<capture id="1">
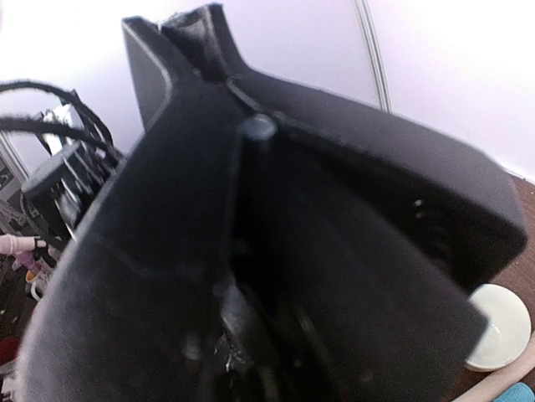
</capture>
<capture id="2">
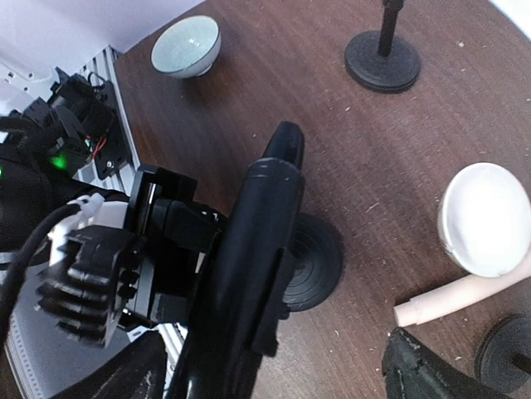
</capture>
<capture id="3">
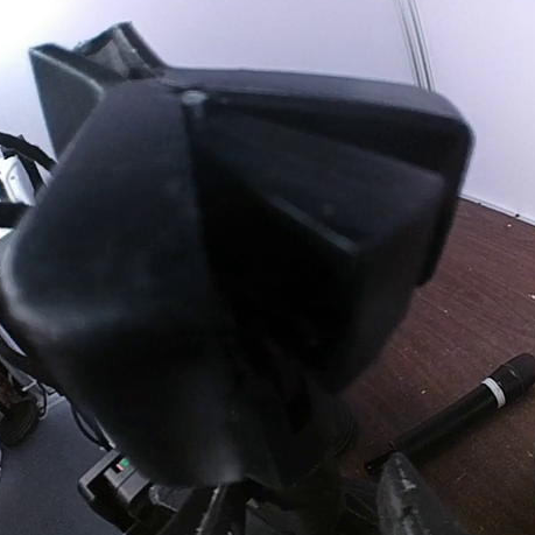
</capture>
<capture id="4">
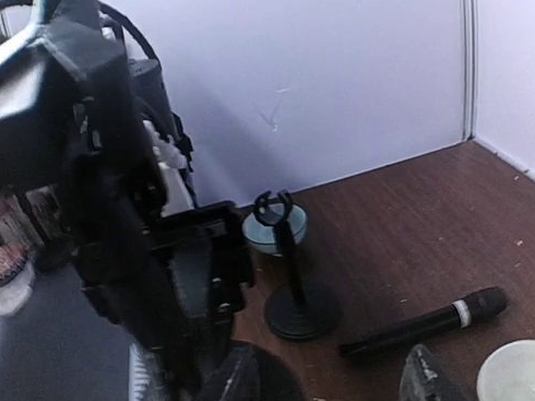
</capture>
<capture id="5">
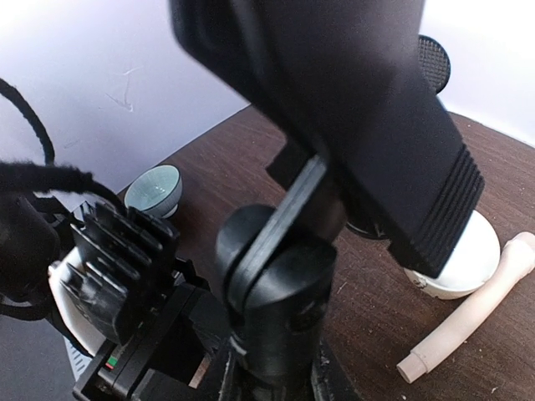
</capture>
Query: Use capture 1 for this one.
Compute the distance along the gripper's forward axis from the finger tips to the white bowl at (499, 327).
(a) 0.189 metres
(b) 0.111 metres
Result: b
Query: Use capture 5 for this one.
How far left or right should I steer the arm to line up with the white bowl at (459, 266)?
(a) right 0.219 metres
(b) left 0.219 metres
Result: a
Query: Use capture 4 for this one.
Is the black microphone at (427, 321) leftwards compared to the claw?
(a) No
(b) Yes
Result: a
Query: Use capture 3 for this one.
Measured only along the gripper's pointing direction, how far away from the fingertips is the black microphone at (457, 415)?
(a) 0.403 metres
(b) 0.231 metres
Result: b
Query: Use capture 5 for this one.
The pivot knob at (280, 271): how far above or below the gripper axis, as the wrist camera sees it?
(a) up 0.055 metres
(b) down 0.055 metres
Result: a
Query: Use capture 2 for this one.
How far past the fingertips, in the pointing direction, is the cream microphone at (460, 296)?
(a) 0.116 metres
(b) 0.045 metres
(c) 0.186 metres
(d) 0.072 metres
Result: a
